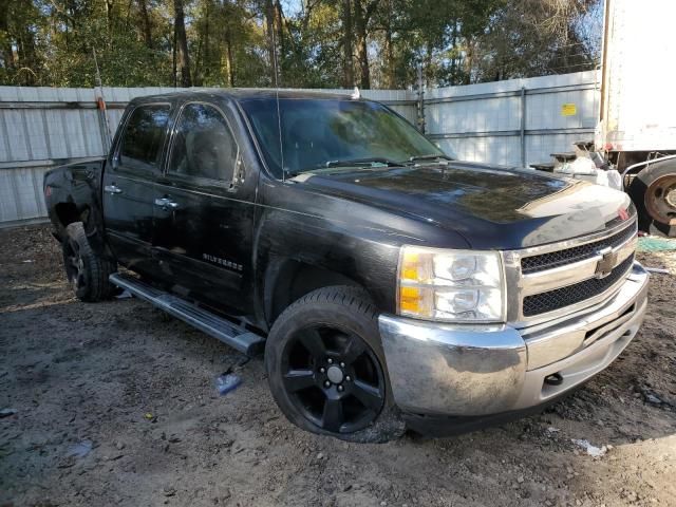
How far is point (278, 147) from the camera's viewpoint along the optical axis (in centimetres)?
342

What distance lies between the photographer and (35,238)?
9266mm

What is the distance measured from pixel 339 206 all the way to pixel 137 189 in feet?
7.19

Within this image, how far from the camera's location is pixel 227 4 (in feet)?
65.1

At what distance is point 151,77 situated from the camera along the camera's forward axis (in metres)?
20.2

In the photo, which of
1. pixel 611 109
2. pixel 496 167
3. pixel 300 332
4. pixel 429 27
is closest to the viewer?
pixel 300 332

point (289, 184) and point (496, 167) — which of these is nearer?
point (289, 184)

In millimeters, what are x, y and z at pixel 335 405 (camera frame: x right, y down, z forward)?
(-13, 773, 2869)

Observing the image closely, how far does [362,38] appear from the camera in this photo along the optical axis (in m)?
22.7

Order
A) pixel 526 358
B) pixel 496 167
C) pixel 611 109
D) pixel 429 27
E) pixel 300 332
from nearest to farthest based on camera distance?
pixel 526 358 → pixel 300 332 → pixel 496 167 → pixel 611 109 → pixel 429 27

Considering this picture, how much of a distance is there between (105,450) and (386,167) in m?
2.28

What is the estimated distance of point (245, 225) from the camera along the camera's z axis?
3.30m

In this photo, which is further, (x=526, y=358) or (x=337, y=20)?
(x=337, y=20)

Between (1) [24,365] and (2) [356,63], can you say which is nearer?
(1) [24,365]

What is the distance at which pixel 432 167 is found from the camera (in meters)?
3.64

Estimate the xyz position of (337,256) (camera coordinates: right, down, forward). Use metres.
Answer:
(0.00, 0.01, 2.72)

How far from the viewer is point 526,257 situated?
242cm

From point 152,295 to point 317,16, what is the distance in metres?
21.7

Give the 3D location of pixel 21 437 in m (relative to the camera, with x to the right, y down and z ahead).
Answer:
(-1.77, 1.03, 3.15)

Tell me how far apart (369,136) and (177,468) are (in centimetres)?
237

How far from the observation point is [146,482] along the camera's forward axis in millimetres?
2711

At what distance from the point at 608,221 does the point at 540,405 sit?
1.03m

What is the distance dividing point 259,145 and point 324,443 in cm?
174
